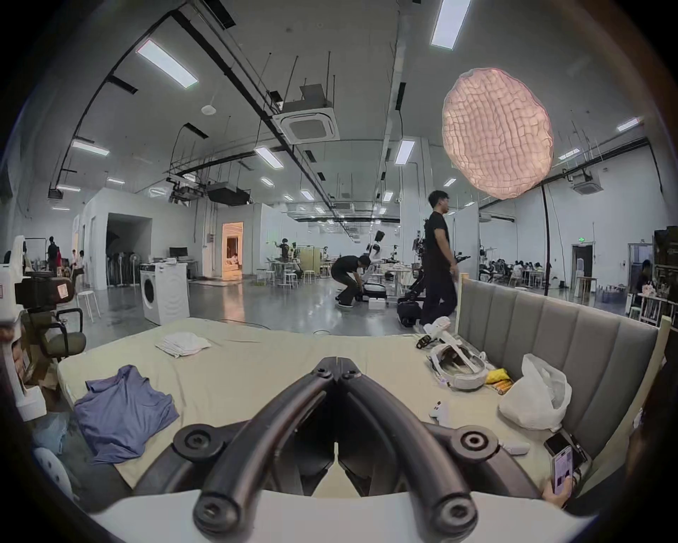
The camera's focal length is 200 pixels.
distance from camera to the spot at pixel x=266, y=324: 2.68m.
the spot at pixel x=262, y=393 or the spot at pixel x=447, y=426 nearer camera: The spot at pixel x=447, y=426.
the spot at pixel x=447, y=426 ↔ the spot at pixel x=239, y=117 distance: 7.19m.
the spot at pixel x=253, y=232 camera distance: 7.01m.
